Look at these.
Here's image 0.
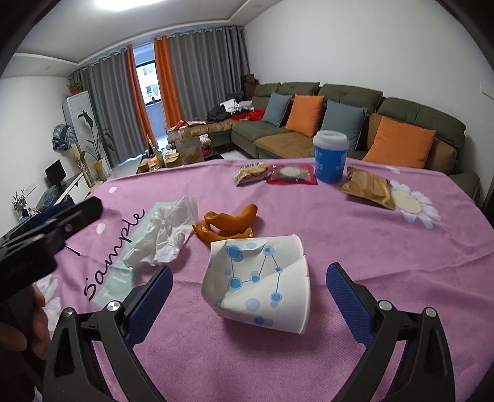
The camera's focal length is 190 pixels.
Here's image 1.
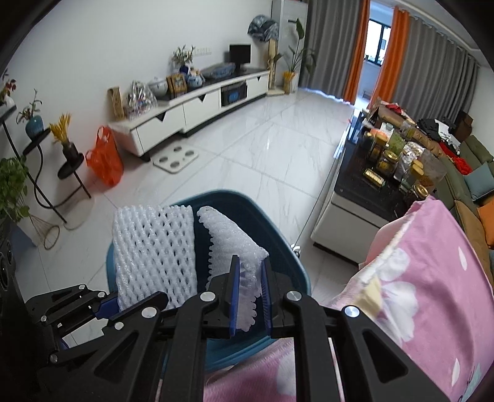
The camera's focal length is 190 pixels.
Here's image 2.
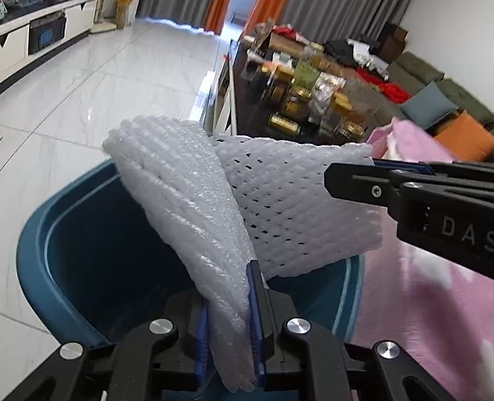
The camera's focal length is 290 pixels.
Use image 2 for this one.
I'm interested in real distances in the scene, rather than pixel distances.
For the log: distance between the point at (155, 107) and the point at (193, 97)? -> roughly 33.4 centimetres
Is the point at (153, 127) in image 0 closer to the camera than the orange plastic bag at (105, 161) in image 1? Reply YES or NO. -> NO
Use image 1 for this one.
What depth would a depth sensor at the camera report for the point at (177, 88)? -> roughly 128.9 centimetres
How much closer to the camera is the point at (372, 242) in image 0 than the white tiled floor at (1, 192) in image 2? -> 58.8 centimetres
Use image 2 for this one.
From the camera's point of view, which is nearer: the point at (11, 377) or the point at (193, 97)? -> the point at (11, 377)
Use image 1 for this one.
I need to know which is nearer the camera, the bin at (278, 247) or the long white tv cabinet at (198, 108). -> the bin
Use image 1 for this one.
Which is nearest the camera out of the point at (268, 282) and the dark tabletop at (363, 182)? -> the point at (268, 282)
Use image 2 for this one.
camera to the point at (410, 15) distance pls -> roughly 282.2 centimetres
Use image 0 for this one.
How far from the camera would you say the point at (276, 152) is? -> roughly 137.3 centimetres
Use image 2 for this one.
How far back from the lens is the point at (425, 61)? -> roughly 255.2 centimetres
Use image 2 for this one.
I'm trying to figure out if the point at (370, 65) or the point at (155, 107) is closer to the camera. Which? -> the point at (155, 107)
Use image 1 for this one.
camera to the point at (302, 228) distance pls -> roughly 101.8 centimetres
